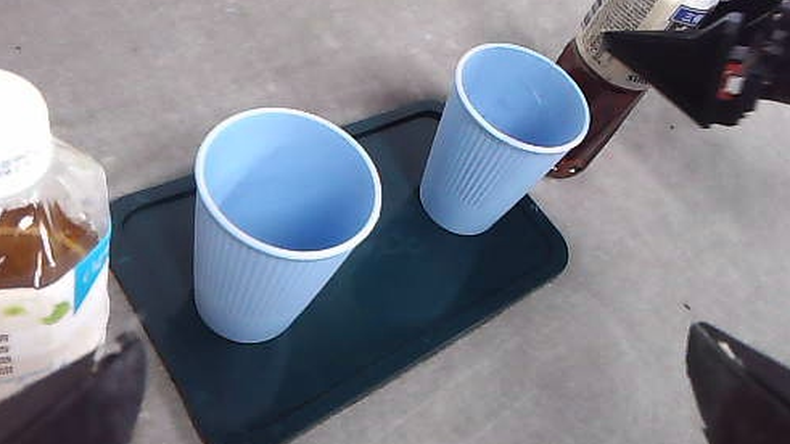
Q: After a vertical cut through the gripper's center, which piece, right or left, should I keep to hold on to the bottle located at (x=0, y=235)?
A: Left
Q: Would a person facing the camera need to reach to their left to get the bottle located at (x=0, y=235)?
A: No
